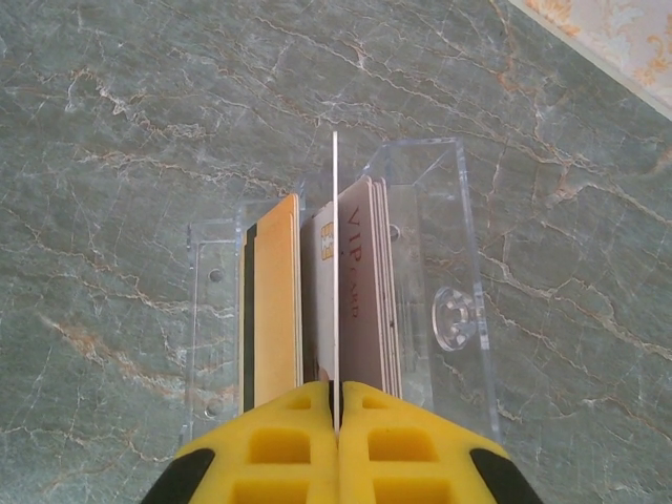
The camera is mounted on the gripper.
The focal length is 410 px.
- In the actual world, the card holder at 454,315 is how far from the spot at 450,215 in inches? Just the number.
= 2.1
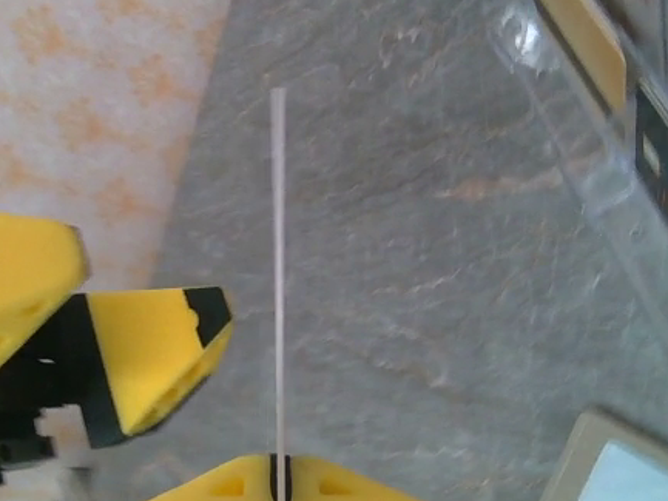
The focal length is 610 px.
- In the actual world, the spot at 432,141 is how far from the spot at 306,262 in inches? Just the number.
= 4.9
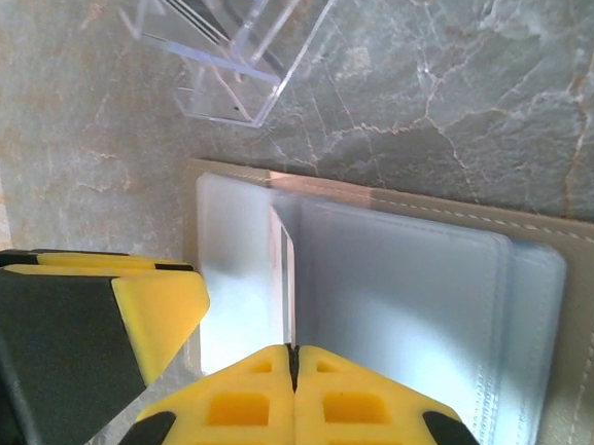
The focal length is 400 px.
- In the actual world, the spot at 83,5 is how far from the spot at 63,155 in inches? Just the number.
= 4.8
